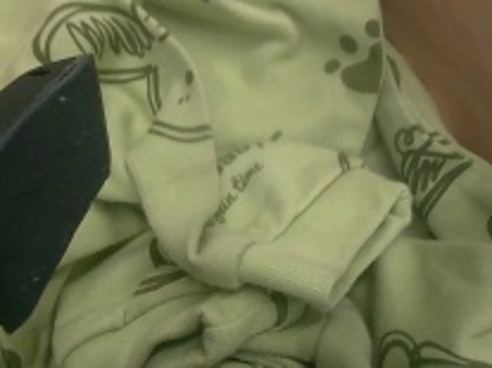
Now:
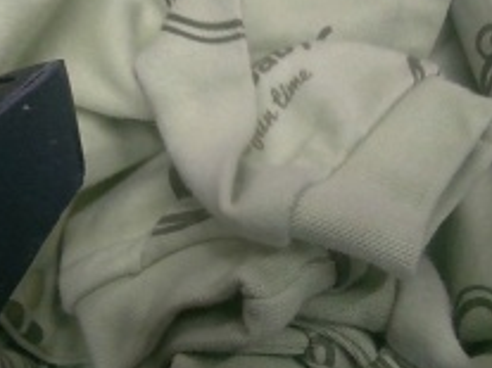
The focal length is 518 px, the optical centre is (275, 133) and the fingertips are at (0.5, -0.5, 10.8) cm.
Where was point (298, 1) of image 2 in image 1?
[256, 112]
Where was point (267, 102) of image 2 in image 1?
[228, 187]
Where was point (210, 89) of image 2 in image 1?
[184, 176]
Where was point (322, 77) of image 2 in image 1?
[270, 168]
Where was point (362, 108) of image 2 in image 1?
[300, 190]
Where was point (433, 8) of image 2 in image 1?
[360, 117]
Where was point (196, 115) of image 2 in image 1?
[172, 196]
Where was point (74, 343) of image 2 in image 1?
out of view
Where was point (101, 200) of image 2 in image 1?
[91, 272]
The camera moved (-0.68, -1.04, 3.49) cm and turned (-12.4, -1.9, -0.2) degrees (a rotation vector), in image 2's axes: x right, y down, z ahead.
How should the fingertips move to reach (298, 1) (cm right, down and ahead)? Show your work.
Match in image 1: (256, 112)
Lens distortion: small
Without the rotation = (256, 112) rotated by (12.4, 1.9, 0.2) degrees = (273, -3)
Parallax in x = 273 - 298 = -25 px
Pixels from centre = 273 - 275 = -2 px
Depth = (focal length * move right - pixels from centre * move ahead) / parallax = (518 * (-0.68) - (-2) * 3.49) / (-25) = (-352.24 - (-6.98)) / (-25) = -345.26 / (-25) = 13.8 cm
Right of the camera = (x - centre x) * depth / focal length = (298 - 275) * 13.8 / 518 = 0.6 cm
Down from the camera = (y - centre y) * depth / focal length = (1 - 133) * 13.8 / 518 = -3.5 cm
From the fingertips = (right, down, depth) - fingertips = (0.6, -3.5, 13.8) - (0.5, -0.5, 10.8) = (0.1, -3.0, 3.0) cm
Between the fingers? no
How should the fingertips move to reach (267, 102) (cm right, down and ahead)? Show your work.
Match in image 1: (228, 187)
Lens distortion: small
Without the rotation = (228, 187) rotated by (12.4, 1.9, 0.2) degrees = (245, 74)
Parallax in y = 74 - 102 = -28 px
Pixels from centre = 74 - 133 = -59 px
Depth = (focal length * move down - pixels from centre * move ahead) / parallax = (518 * (-1.04) - (-59) * 3.49) / (-28) = (-538.72 - (-205.91)) / (-28) = -332.81 / (-28) = 11.9 cm
Right of the camera = (x - centre x) * depth / focal length = (267 - 275) * 11.9 / 518 = -0.2 cm
Down from the camera = (y - centre y) * depth / focal length = (102 - 133) * 11.9 / 518 = -0.7 cm
From the fingertips = (right, down, depth) - fingertips = (-0.2, -0.7, 11.9) - (0.5, -0.5, 10.8) = (-0.7, -0.2, 1.1) cm
Between the fingers? maybe
